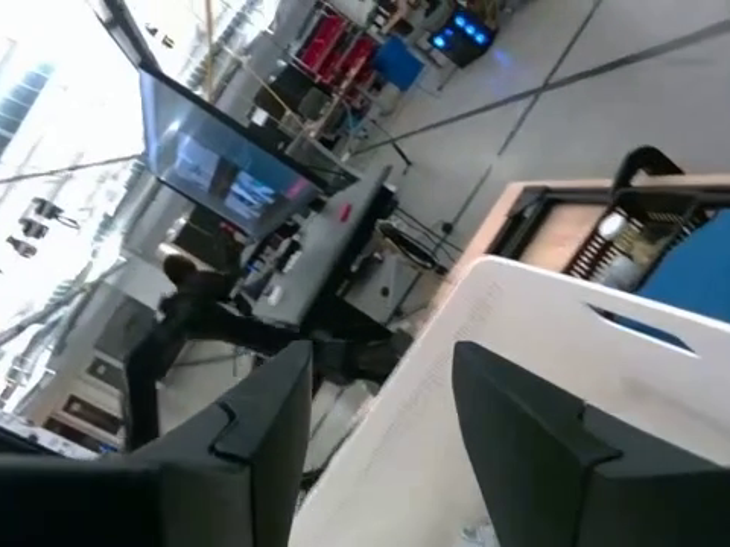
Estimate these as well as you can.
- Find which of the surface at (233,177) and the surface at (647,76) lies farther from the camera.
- The surface at (647,76).
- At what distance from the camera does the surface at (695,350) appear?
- About 26.6 cm.
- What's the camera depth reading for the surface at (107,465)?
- About 3.4 cm.
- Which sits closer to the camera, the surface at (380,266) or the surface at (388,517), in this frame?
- The surface at (388,517).
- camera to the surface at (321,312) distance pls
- About 117.1 cm.
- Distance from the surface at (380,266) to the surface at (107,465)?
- About 359.5 cm.
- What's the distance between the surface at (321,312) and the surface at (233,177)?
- About 40.1 cm.
